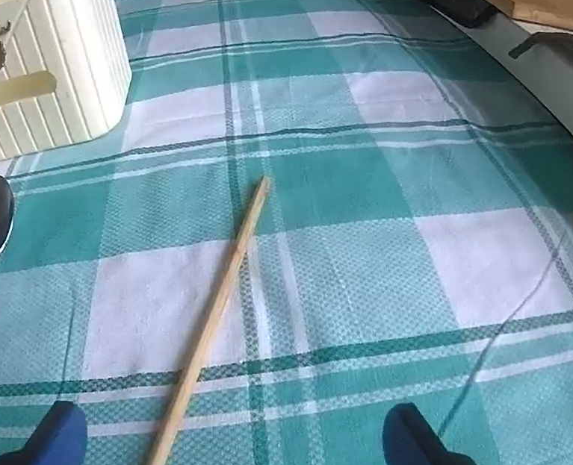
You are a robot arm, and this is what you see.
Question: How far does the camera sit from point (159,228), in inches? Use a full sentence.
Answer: Along the camera's viewing axis, point (159,228) is 10.0 inches out.

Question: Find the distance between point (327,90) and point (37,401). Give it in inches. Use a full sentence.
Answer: Taking depth into account, point (327,90) and point (37,401) are 11.9 inches apart.

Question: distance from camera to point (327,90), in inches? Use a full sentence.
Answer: Along the camera's viewing axis, point (327,90) is 14.2 inches out.

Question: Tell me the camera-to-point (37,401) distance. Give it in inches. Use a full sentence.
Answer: Along the camera's viewing axis, point (37,401) is 7.0 inches out.

